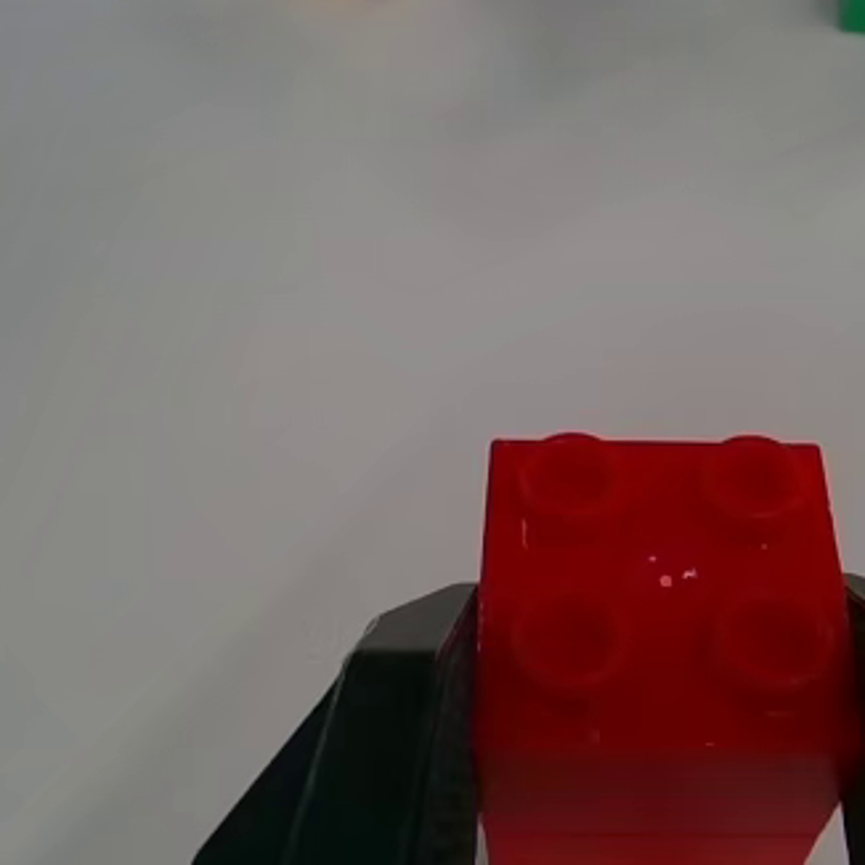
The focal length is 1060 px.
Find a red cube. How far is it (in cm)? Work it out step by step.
Position in the image: (667, 659)
Opposite edges: (478, 664), (853, 664)
Apparent size = 853 - 478 = 375 px
Physical size ~ 3.0 cm
Distance = focal length * physical size / apparent size = 1060 * 3.0 / 375 = 8.5 cm
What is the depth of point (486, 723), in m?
0.083
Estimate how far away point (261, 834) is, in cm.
6.5
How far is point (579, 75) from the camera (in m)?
0.290
